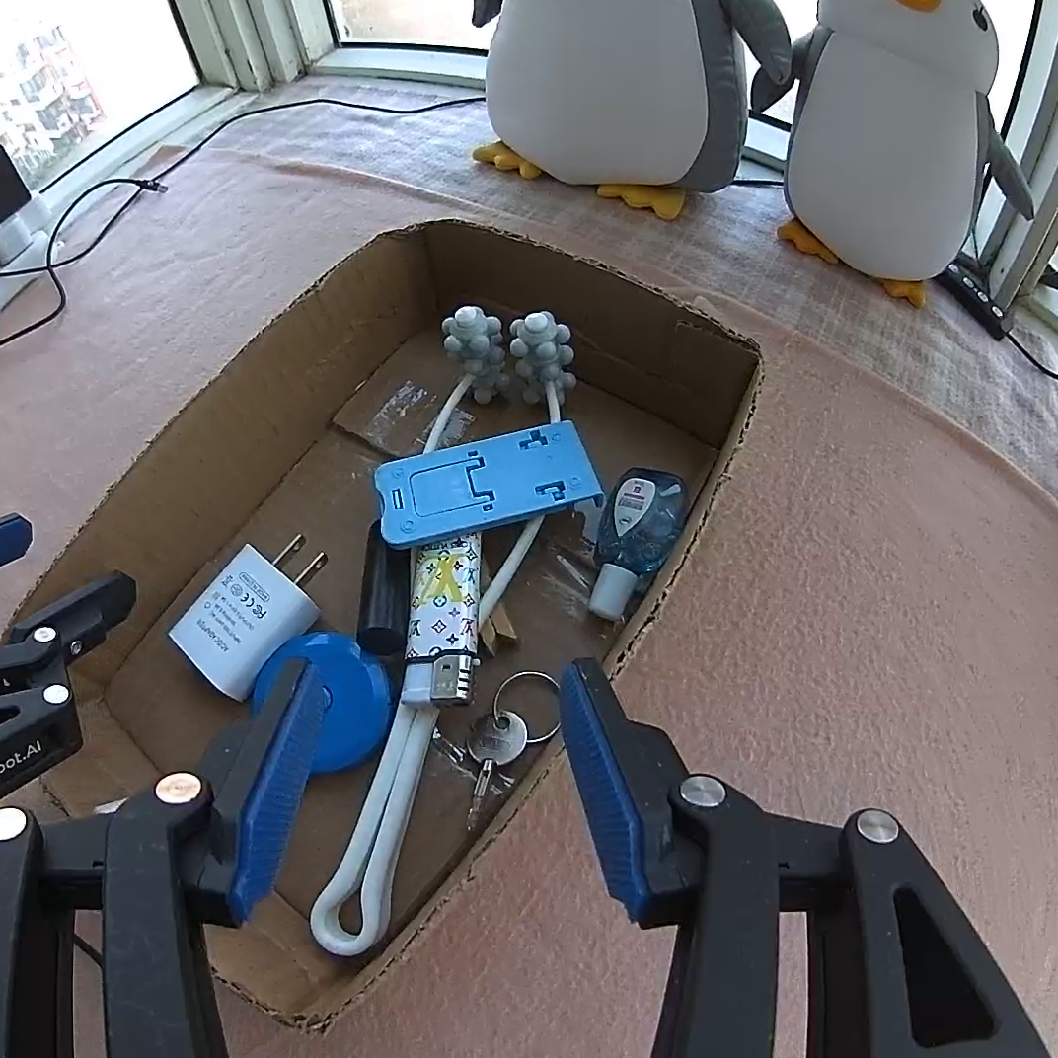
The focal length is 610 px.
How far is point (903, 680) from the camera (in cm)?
18.3
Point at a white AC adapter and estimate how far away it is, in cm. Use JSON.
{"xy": [252, 607], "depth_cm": 20.7}
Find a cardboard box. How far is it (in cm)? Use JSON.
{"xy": [345, 380], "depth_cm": 27.1}
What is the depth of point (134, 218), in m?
0.431
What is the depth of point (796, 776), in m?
0.177
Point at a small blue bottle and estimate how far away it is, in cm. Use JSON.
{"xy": [646, 509], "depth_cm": 20.3}
